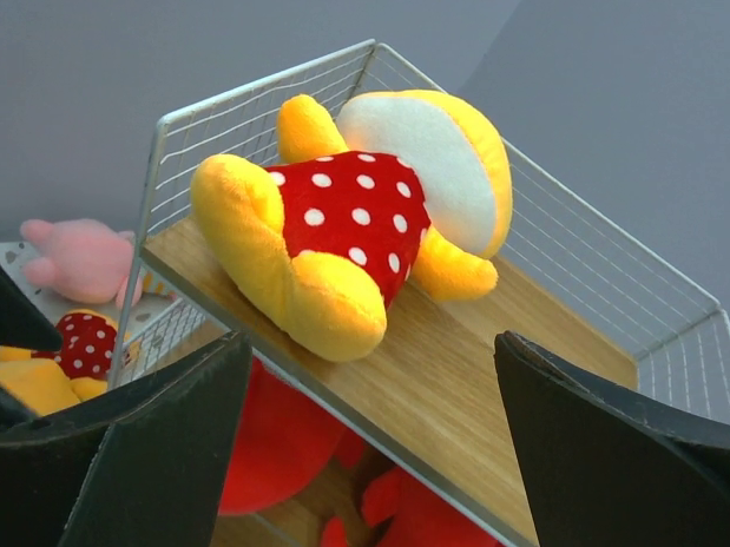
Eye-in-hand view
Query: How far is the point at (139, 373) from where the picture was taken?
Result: It's 345 millimetres away.
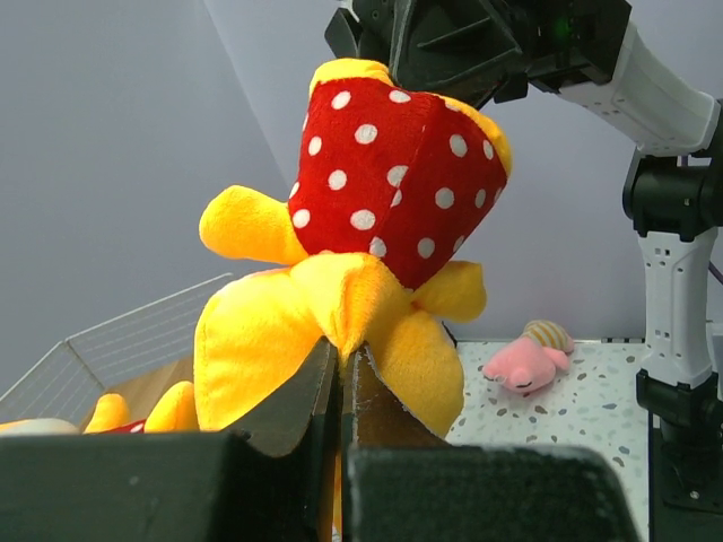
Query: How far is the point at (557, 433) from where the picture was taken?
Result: It's 717 millimetres away.
